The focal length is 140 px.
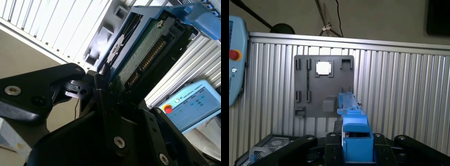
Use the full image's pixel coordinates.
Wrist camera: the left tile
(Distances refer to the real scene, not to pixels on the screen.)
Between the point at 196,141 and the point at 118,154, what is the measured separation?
96.1 cm

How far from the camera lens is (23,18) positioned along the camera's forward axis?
416 mm

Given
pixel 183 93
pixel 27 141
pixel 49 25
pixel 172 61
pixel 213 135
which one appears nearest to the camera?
pixel 27 141

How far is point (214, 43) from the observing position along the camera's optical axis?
0.447 metres

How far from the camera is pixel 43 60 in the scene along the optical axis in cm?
135.9

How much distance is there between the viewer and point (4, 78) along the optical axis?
0.071m

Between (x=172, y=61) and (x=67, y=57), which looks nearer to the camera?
(x=172, y=61)

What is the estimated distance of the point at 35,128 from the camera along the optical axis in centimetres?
6.5

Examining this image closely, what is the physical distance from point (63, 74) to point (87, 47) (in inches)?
14.81

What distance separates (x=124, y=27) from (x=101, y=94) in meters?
0.113

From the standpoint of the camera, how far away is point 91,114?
0.087 meters

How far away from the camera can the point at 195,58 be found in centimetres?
47.4

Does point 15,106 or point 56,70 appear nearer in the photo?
point 15,106

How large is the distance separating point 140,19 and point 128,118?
0.096m

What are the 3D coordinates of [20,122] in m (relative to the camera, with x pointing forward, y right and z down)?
(0.064, -0.042, 0.019)

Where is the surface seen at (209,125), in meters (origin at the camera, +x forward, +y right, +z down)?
(0.795, 0.587, 0.255)

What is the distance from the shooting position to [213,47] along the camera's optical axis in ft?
1.486
